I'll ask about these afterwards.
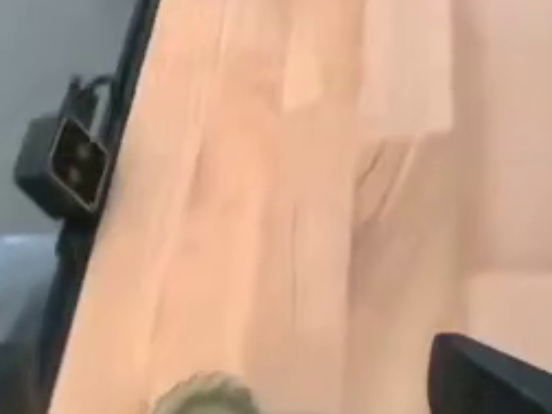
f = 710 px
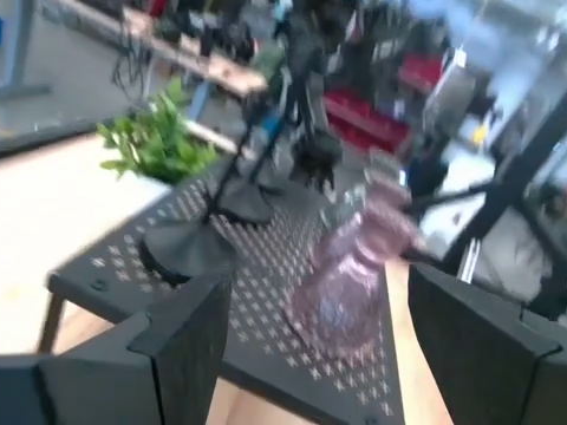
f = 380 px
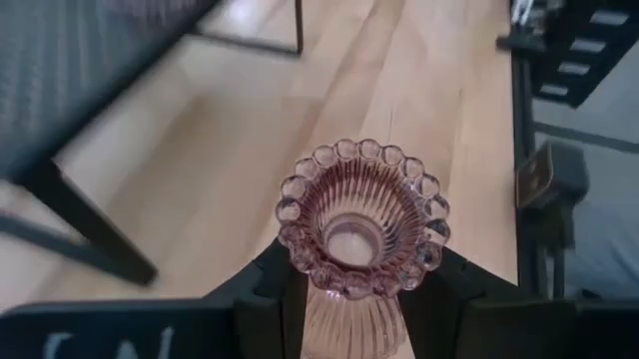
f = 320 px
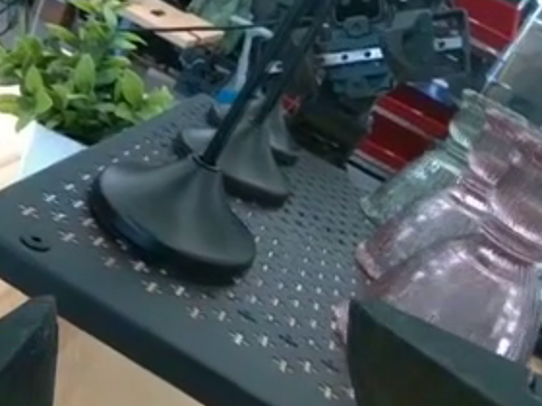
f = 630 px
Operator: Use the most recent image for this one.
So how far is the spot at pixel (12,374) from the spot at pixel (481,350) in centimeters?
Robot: 6.1 centimeters
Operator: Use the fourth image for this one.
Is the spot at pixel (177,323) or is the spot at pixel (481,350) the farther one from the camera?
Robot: the spot at pixel (177,323)
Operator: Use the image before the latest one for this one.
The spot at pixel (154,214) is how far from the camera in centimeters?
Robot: 26.9 centimeters
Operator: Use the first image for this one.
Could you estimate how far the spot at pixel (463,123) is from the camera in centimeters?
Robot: 36.2 centimeters
